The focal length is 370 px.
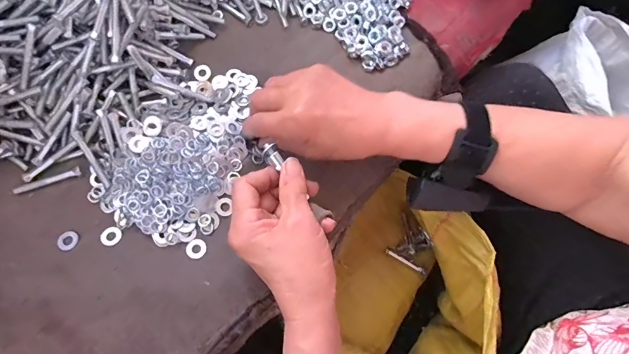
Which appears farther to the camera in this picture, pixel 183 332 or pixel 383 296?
pixel 383 296

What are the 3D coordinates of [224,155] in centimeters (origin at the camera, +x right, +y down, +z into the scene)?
(-8.5, -2.0, 35.1)

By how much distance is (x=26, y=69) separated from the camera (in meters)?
0.341

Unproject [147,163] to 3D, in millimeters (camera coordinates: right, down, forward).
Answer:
(-149, -12, 332)

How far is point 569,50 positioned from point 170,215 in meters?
0.508

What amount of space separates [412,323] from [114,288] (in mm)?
485

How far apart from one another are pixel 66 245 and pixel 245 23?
27.8cm

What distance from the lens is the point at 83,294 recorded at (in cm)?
30.8

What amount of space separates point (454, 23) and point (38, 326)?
48.9 centimetres

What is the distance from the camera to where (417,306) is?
637mm

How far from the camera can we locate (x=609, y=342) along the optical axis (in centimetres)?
27.1

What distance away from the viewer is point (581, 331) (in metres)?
0.298

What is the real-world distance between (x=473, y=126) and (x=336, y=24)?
183 millimetres

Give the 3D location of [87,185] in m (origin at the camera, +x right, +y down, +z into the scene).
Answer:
(-0.208, 0.008, 0.341)

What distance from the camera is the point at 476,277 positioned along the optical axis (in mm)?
394

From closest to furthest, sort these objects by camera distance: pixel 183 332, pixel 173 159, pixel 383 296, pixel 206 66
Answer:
pixel 183 332, pixel 173 159, pixel 206 66, pixel 383 296

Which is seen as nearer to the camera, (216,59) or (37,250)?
(37,250)

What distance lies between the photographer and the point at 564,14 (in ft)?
2.188

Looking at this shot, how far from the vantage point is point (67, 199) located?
336mm

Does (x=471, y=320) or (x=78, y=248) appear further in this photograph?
(x=471, y=320)

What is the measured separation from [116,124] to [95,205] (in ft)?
0.250

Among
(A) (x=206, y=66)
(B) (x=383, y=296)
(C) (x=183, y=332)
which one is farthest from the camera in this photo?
(B) (x=383, y=296)

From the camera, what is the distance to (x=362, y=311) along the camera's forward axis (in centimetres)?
45.5
